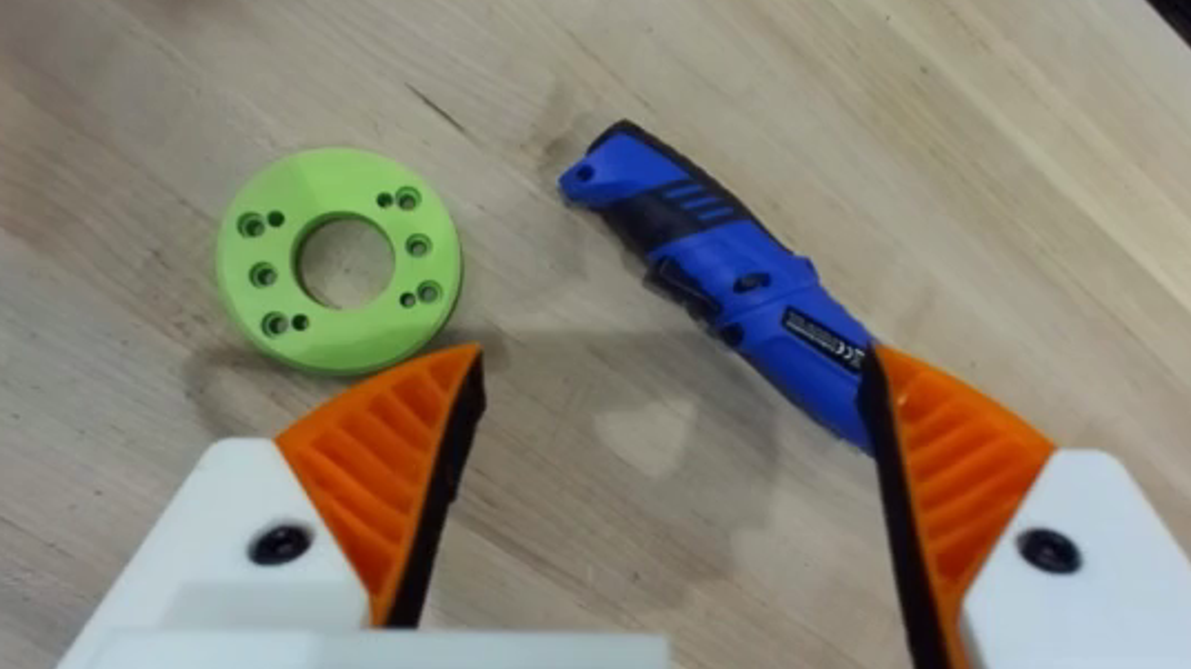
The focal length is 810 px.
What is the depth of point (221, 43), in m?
0.314
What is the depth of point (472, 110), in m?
0.342
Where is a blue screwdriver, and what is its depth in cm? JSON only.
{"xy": [734, 298], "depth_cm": 32.3}
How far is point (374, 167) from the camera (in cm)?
31.4
